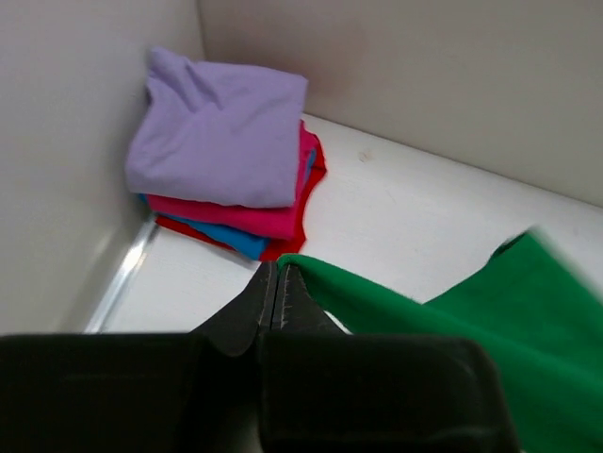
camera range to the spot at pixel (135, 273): 52 centimeters
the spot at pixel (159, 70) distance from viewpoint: 48 centimeters
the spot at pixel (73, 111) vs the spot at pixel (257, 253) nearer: the spot at pixel (73, 111)
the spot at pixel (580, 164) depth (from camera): 61 centimeters
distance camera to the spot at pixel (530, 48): 48 centimeters
